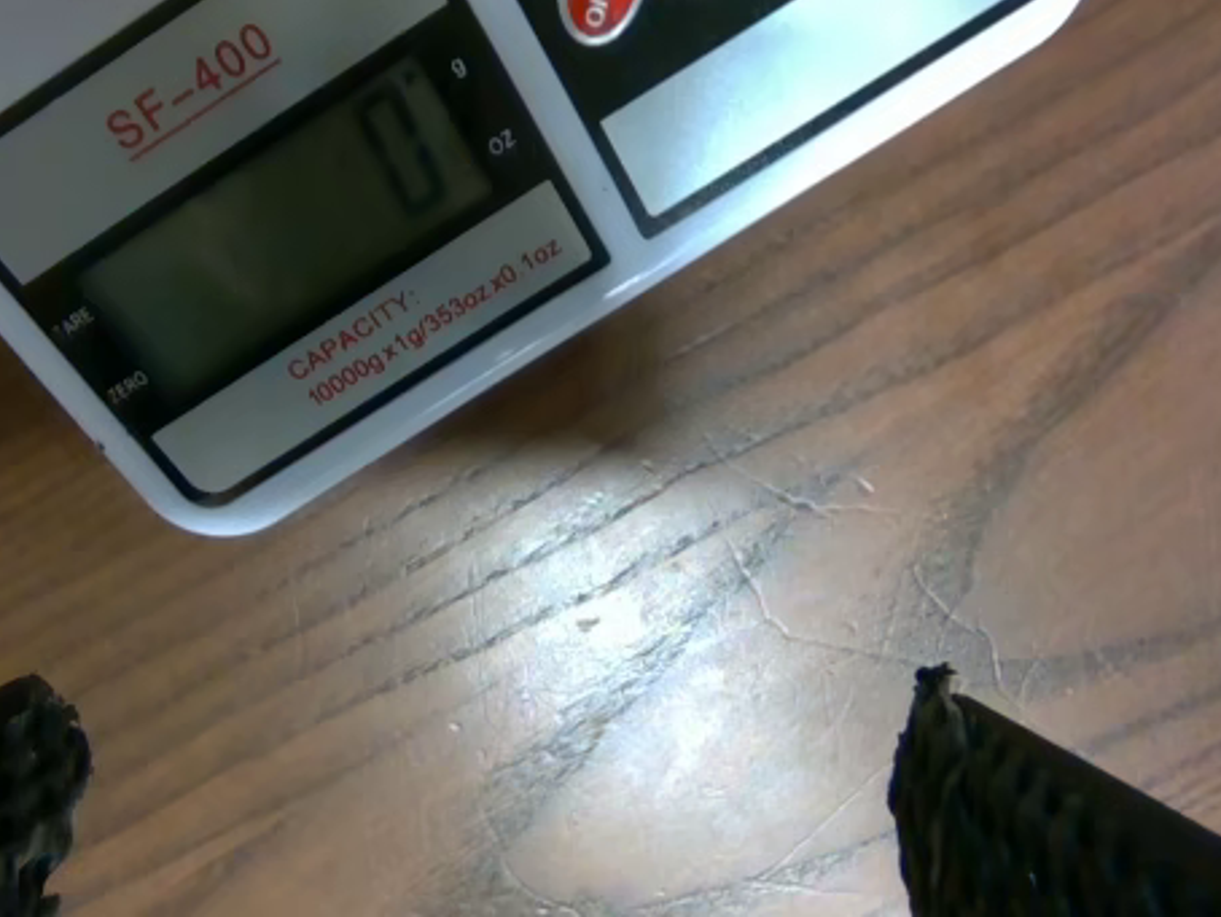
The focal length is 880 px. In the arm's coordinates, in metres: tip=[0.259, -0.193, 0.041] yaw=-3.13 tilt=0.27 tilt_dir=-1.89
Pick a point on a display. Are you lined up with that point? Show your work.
Display: pixel (256, 259)
Spot straight below the gripper: (464, 569)
Error right in the picture ≈ -0.028 m
Error up in the picture ≈ 0.051 m
Picture right, in the arm's axes = (cos(yaw), sin(yaw)) = (cos(-3.13), sin(-3.13)) = (-1.000, -0.012)
Picture up, in the arm's axes = (-sin(yaw), cos(yaw)) = (0.012, -1.000)
Move = error right · picture right + error up · picture up = -0.028 · (-1.000, -0.012) + 0.051 · (0.012, -1.000) = (0.029, -0.051) m
Goal = tip + move = (0.259, -0.193) + (0.029, -0.051) = (0.288, -0.244) m
Length of the move = √(0.029² + (-0.051)²) = 0.059 m
Lined up (within 0.02 m)? 0.059 ≥ 0.02, so no
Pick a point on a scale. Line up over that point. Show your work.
Scale: pixel (286, 176)
Spot straight below the gripper: (464, 569)
Error right in the picture ≈ -0.024 m
Error up in the picture ≈ 0.061 m
Picture right, in the arm's axes = (cos(yaw), sin(yaw)) = (cos(-3.13), sin(-3.13)) = (-1.000, -0.012)
Picture up, in the arm's axes = (-sin(yaw), cos(yaw)) = (0.012, -1.000)
Move = error right · picture right + error up · picture up = -0.024 · (-1.000, -0.012) + 0.061 · (0.012, -1.000) = (0.025, -0.061) m
Goal = tip + move = (0.259, -0.193) + (0.025, -0.061) = (0.284, -0.254) m
Length of the move = √(0.025² + (-0.061)²) = 0.066 m
Lined up before the move (within 0.02 m)? 0.066 ≥ 0.02, so no
